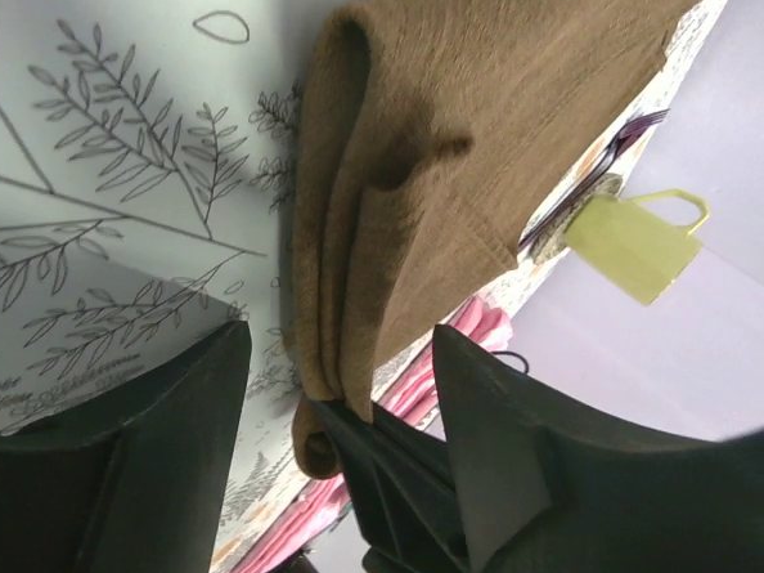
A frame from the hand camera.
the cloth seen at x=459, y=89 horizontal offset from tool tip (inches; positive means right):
1.1
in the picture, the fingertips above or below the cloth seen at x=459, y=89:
below
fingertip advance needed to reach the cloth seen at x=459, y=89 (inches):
0.8
